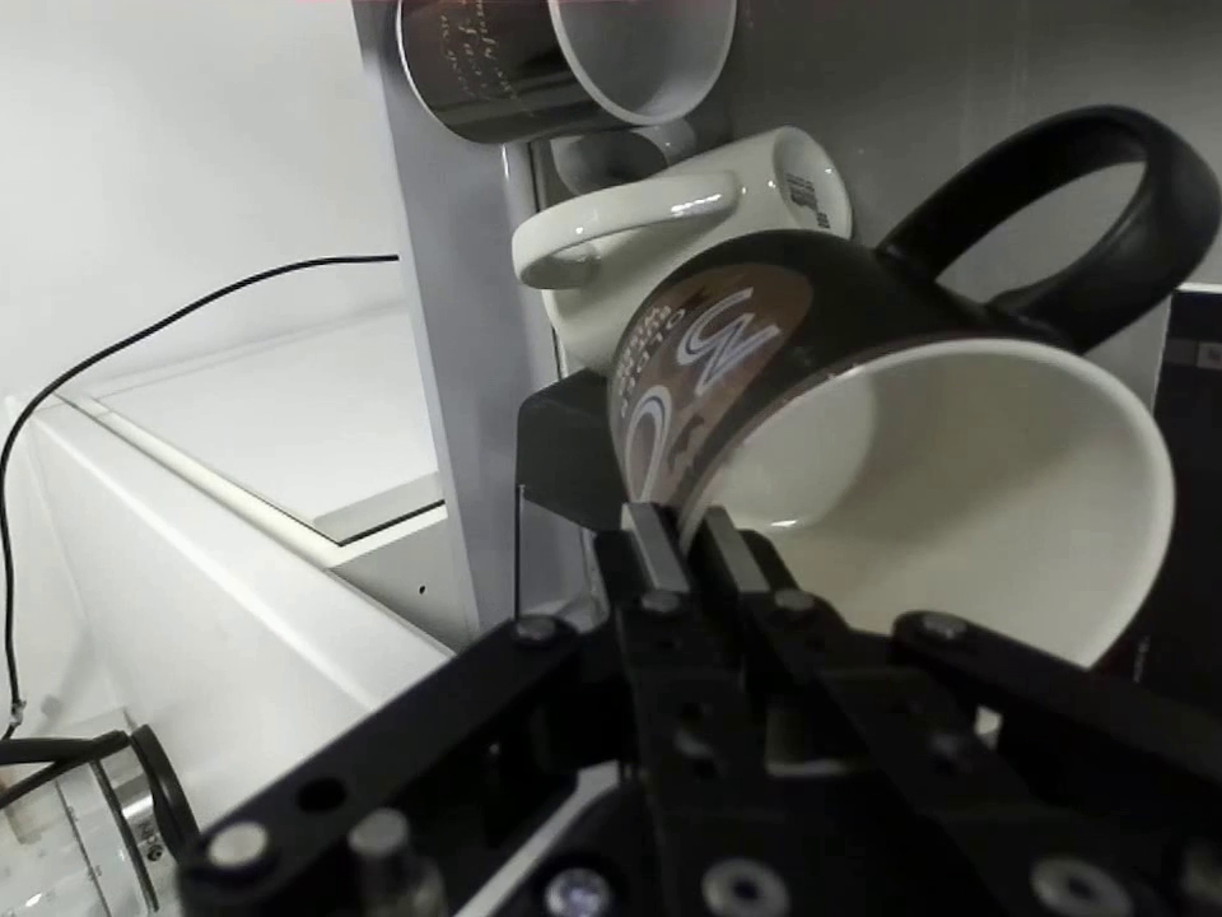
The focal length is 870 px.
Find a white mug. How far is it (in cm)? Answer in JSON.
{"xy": [601, 243], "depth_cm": 30.7}
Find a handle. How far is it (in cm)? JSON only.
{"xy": [668, 199], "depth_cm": 28.4}
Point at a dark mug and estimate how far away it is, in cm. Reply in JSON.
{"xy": [527, 68], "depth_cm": 30.0}
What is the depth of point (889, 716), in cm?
9.5
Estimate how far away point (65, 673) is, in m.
0.974
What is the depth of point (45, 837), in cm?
76.8
